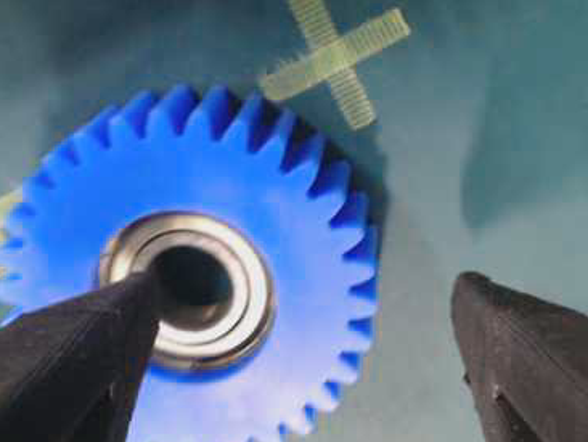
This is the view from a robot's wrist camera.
[request] How far is the spot at pixel (585,359) from me, looking through this camera, in centimetres? Digits only.
[reply] 11.2
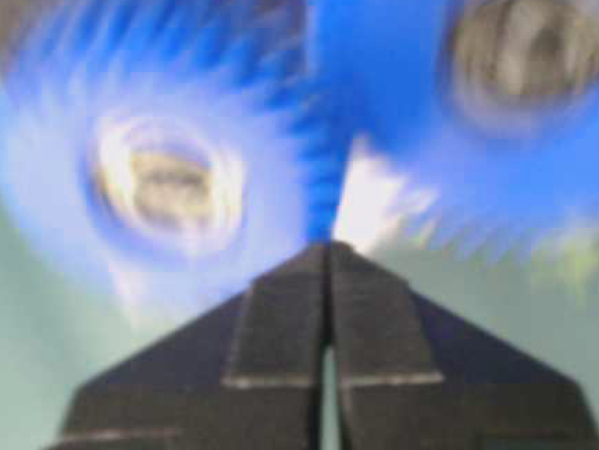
[request] How far is the spot at pixel (498,163) from me, looking through this camera, in centimetres? Digits only.
[reply] 16.6
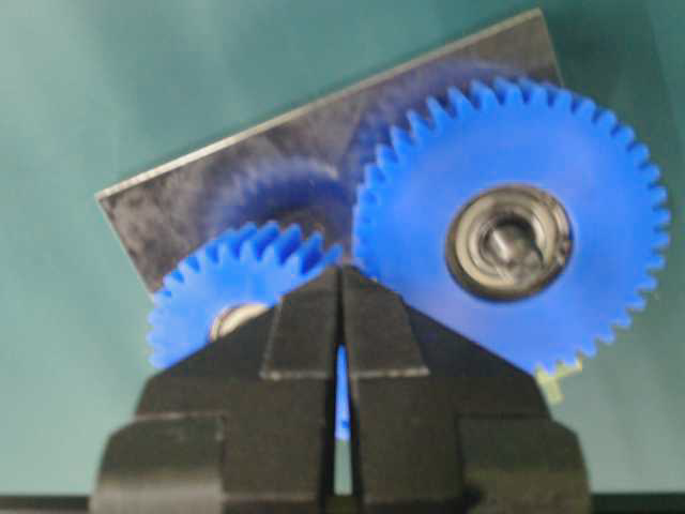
[request] How far is the spot at pixel (651,147) from me, looking through this camera, in centimetres? Digits only.
[reply] 23.5
